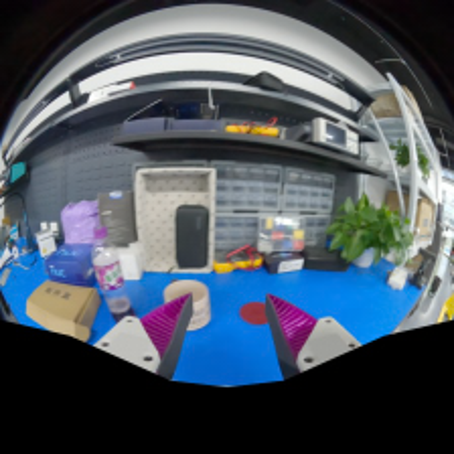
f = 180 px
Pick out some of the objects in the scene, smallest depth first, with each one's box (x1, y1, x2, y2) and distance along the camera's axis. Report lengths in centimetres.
- plastic bottle: [91, 227, 134, 322], 26.9 cm
- beige tape roll: [164, 280, 211, 330], 33.5 cm
- red disc: [239, 302, 268, 324], 41.1 cm
- blue box: [120, 118, 168, 136], 45.4 cm
- blue box: [168, 120, 225, 132], 52.2 cm
- black rectangular case: [176, 205, 209, 268], 54.6 cm
- beige storage bin: [136, 168, 217, 274], 58.0 cm
- black rectangular case: [302, 247, 349, 272], 59.9 cm
- clear plastic organizer: [211, 162, 282, 211], 64.1 cm
- clear plastic organizer: [257, 215, 330, 253], 65.6 cm
- clear plastic organizer: [282, 168, 334, 213], 68.0 cm
- clear plastic organizer: [215, 213, 259, 253], 68.7 cm

